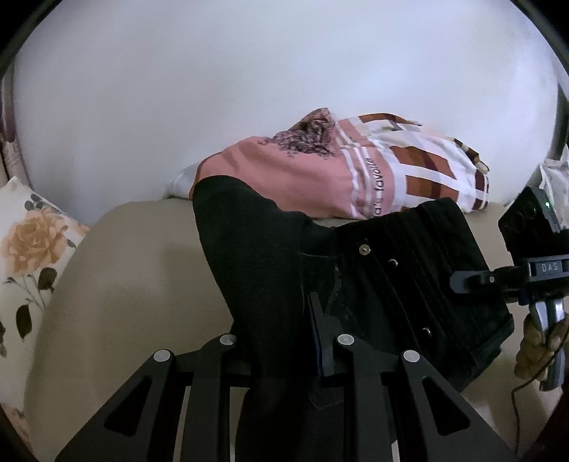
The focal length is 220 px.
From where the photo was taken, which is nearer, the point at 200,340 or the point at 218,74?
the point at 200,340

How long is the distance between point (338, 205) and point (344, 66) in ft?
1.031

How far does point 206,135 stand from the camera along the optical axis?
407 millimetres

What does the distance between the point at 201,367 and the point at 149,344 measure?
0.182 m

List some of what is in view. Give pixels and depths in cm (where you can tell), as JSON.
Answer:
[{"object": "pink pillow", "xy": [320, 178], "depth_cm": 31.1}, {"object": "floral cushion", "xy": [32, 249]}, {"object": "pants", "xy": [391, 277], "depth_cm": 15.5}, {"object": "bed", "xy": [135, 277], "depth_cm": 25.1}]

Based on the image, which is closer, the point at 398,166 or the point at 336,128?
the point at 398,166

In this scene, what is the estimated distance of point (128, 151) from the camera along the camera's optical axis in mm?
384

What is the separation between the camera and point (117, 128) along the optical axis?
1.117 ft

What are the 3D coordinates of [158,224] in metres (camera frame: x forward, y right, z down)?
(0.336, -0.221, -0.026)

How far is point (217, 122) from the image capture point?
1.294 feet

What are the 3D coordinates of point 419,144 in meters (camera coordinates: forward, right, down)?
(0.337, 0.261, -0.186)

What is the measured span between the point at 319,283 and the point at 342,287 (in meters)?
0.017

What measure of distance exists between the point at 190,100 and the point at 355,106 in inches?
13.92

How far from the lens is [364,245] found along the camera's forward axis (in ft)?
0.560

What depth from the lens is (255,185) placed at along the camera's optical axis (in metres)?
0.329

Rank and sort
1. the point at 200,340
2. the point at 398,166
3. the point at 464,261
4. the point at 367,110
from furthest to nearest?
the point at 367,110, the point at 398,166, the point at 200,340, the point at 464,261

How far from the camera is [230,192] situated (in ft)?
0.502

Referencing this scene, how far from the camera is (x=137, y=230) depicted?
32.4 centimetres
